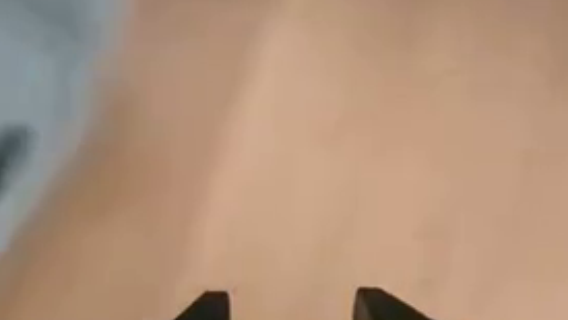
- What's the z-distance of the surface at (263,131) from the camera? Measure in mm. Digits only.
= 217
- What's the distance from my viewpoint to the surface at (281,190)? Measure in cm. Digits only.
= 21.5
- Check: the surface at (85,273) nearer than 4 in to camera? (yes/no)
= No.
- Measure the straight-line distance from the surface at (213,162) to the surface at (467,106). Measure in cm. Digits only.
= 8.8
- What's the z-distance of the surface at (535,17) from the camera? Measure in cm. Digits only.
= 24.3
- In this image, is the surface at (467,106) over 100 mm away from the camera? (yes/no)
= Yes.
